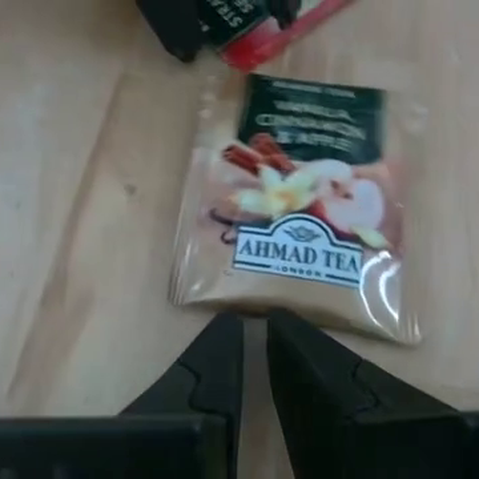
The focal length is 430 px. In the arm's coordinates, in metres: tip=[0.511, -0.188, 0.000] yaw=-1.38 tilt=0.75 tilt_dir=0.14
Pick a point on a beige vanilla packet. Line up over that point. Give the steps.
Beige vanilla packet: pixel (290, 225)
Going straight down, the gripper lands at: (248, 321)
Error right in the picture: about 0.012 m
Error up in the picture: about 0.026 m
Picture right, in the arm's axes = (cos(yaw), sin(yaw)) = (cos(-1.38), sin(-1.38)) = (0.190, -0.982)
Picture up, in the arm's axes = (-sin(yaw), cos(yaw)) = (0.982, 0.190)
Move = error right * picture right + error up * picture up = 0.012 * (0.190, -0.982) + 0.026 * (0.982, 0.190) = (0.028, -0.007) m
Goal = tip + move = (0.511, -0.188) + (0.028, -0.007) = (0.539, -0.195) m
Distance to move = sqrt(0.028^2 + (-0.007)^2) = 0.029 m
Lined up before the move (within 0.02 m)? 0.029 >= 0.02, so no
